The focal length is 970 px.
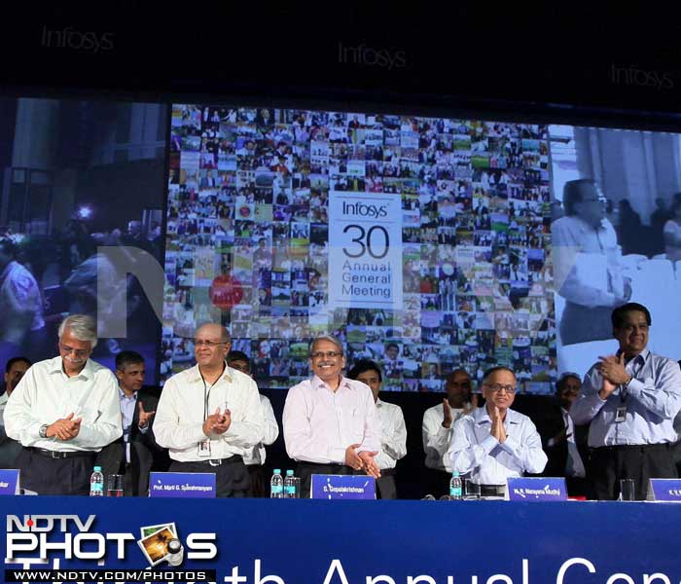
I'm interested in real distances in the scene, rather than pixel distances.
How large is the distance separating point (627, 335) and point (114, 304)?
3.04 meters

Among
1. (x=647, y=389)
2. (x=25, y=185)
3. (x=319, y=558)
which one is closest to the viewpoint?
(x=319, y=558)

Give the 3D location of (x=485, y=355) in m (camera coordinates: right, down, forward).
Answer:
(0.91, 0.40, 6.02)

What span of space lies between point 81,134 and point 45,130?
8.4 inches

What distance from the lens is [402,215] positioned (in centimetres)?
609

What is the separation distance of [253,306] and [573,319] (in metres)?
2.02

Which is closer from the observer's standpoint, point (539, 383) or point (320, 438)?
point (320, 438)

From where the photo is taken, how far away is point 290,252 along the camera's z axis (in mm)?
5988

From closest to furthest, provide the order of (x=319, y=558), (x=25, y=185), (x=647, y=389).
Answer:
(x=319, y=558) → (x=647, y=389) → (x=25, y=185)

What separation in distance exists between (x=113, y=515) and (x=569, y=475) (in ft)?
11.2

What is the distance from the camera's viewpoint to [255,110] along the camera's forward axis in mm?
6047

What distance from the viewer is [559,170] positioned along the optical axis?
6.23 metres

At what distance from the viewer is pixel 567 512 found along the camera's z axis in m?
3.10

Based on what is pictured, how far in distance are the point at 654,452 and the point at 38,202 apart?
3773mm

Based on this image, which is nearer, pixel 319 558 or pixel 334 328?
pixel 319 558

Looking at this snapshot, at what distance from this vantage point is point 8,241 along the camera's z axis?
5.77 m

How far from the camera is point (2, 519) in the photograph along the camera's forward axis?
284cm

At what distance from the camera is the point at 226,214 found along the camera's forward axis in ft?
19.5

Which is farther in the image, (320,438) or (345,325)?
(345,325)

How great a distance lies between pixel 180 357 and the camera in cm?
579

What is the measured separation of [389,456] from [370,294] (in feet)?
3.79

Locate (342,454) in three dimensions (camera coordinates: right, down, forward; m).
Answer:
(0.01, 0.70, 4.20)

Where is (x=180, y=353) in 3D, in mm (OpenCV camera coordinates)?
(-960, 370, 5801)
